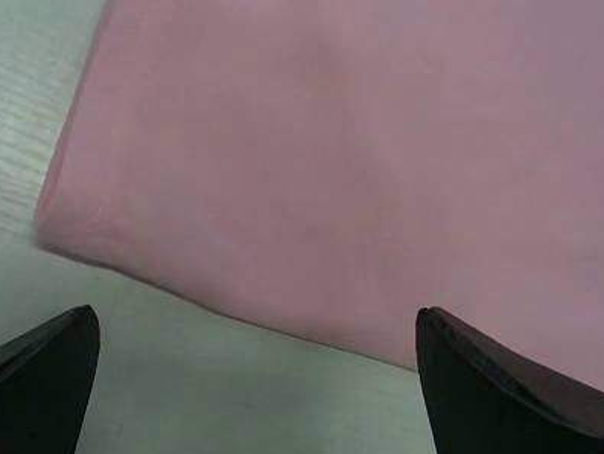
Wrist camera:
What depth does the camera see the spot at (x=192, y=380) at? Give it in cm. 18.0
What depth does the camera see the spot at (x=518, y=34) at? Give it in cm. 23.9
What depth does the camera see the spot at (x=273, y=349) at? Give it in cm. 19.2
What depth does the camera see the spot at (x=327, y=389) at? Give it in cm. 20.0
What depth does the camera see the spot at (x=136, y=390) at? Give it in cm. 17.3
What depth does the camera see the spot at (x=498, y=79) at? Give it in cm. 23.4
